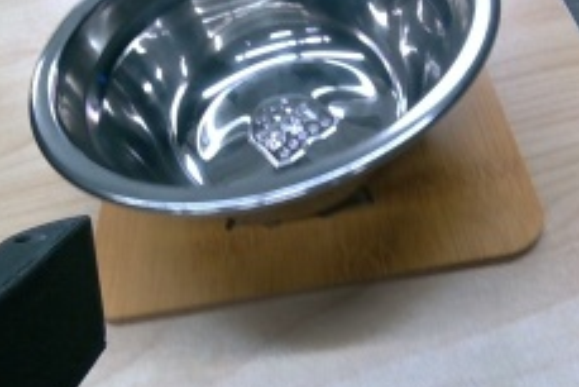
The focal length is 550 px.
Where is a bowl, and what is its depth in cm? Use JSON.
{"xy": [276, 46], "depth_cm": 20.8}
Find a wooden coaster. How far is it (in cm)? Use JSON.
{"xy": [451, 216], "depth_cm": 16.1}
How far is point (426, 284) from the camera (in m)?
0.154
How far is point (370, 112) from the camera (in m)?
0.190
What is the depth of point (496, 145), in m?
0.172
